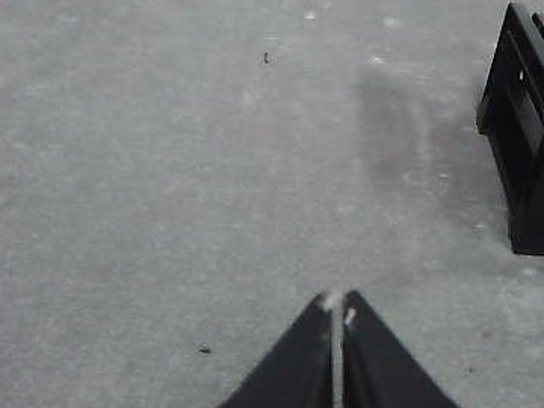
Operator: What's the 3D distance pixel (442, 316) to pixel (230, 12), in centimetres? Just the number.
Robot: 32.3
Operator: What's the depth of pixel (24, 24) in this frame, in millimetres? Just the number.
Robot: 477
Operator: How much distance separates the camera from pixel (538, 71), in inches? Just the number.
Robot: 12.1
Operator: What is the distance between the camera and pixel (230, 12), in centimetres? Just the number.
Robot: 51.9
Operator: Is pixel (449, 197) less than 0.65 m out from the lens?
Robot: Yes
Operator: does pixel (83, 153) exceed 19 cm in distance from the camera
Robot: Yes
